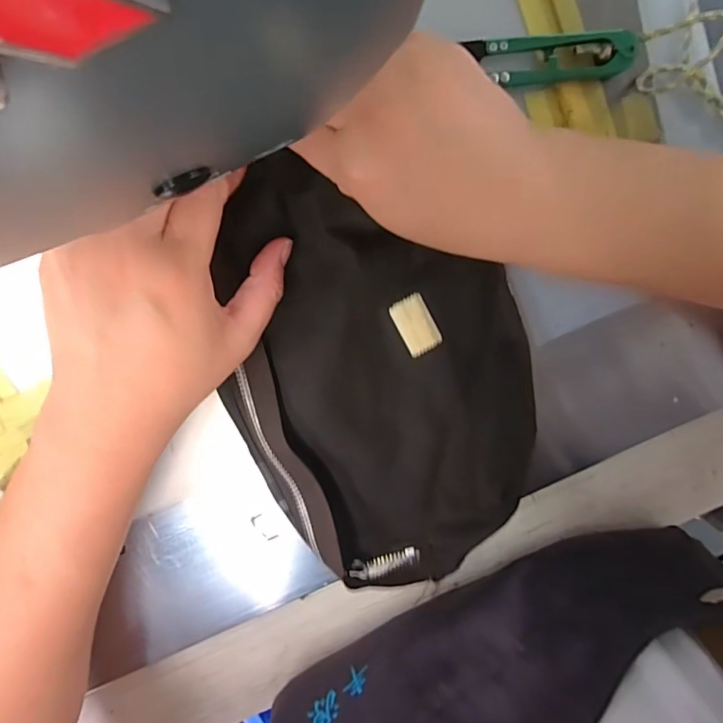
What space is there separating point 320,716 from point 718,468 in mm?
275

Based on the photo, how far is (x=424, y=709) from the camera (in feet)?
0.737

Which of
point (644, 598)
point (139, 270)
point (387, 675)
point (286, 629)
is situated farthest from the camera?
point (286, 629)

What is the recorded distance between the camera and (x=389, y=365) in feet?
0.842

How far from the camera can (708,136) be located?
24.7 cm

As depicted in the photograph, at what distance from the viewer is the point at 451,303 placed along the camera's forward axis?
0.820 ft

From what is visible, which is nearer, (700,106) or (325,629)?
(700,106)

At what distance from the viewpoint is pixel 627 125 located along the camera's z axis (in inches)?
9.47

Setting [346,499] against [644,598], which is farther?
[346,499]

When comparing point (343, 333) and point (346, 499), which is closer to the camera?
point (343, 333)

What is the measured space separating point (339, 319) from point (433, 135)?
9.7 cm

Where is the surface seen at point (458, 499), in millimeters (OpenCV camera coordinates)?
(54, 77, 267)

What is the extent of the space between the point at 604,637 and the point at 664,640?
0.025 m

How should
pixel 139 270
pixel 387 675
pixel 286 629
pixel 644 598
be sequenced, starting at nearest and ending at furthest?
pixel 139 270
pixel 644 598
pixel 387 675
pixel 286 629

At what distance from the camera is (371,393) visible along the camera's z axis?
258 millimetres

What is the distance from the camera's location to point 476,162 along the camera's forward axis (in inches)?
7.23

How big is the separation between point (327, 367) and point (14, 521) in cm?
15.3

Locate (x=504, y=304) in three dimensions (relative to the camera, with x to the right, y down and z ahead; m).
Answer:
(0.075, -0.030, 0.251)

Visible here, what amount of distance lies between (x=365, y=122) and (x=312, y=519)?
0.196 metres

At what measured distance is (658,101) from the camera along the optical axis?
0.239m

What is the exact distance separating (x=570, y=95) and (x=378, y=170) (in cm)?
12.4

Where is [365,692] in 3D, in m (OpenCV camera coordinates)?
(0.002, 0.169, 0.246)

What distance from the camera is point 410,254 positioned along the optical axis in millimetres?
241
